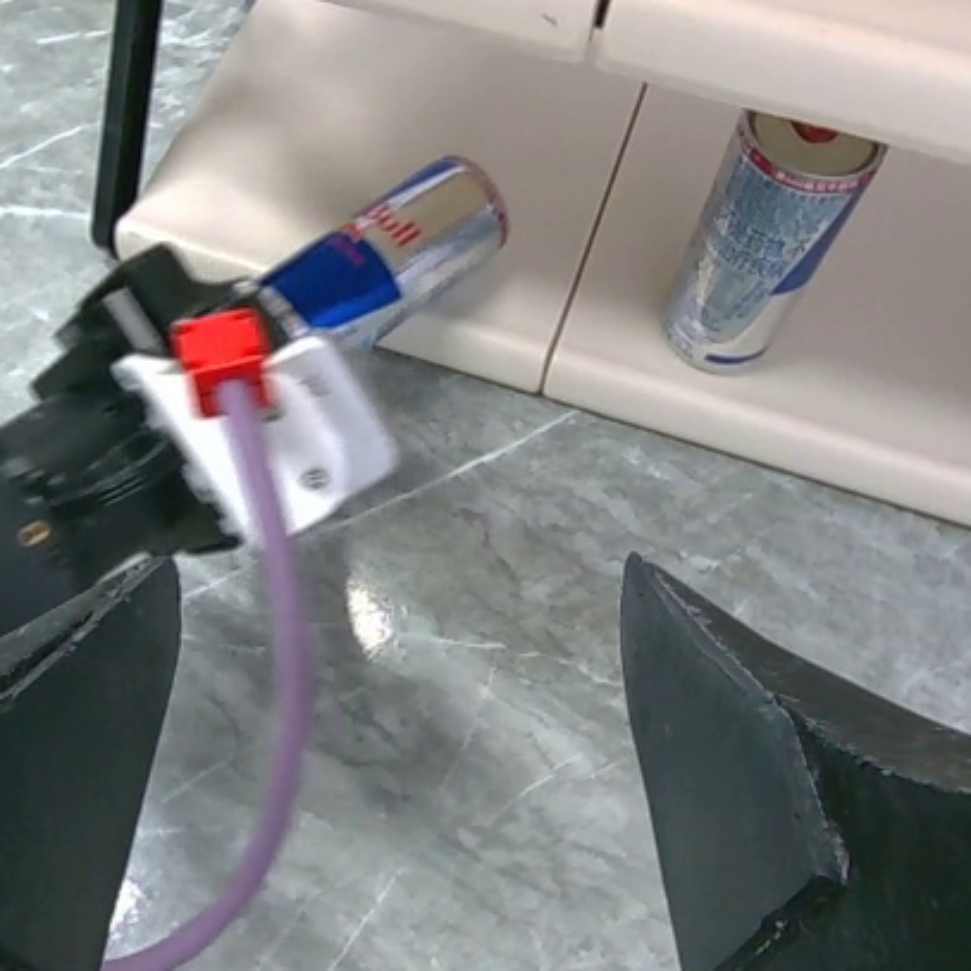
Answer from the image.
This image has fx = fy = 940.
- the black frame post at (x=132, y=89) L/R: left
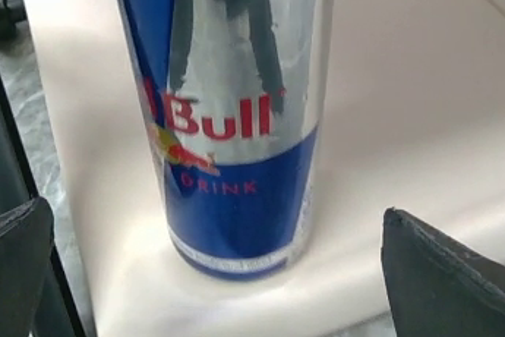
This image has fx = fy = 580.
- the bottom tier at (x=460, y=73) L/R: right
